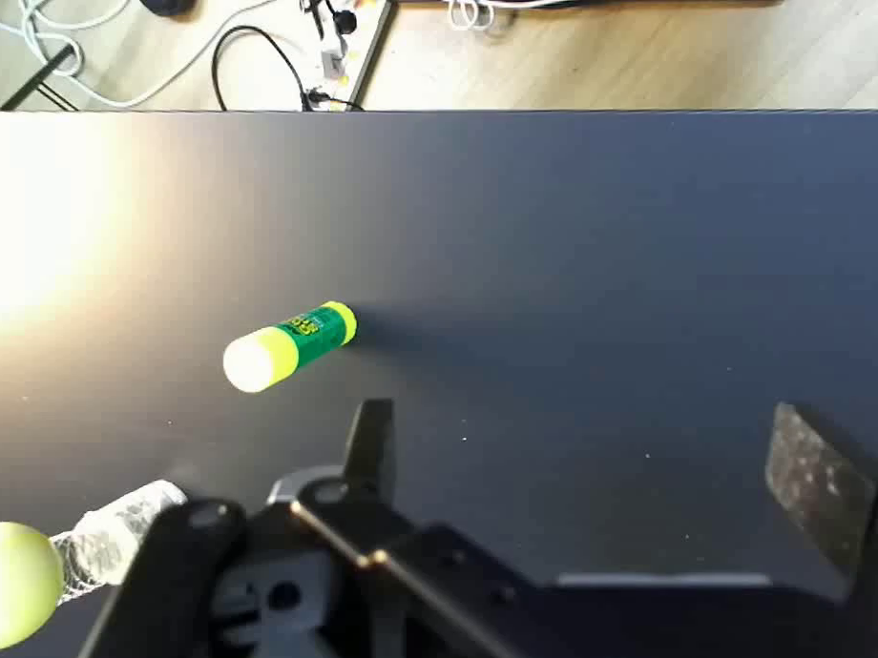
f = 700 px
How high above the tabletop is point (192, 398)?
0.0 in.
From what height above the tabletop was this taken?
17.2 in.
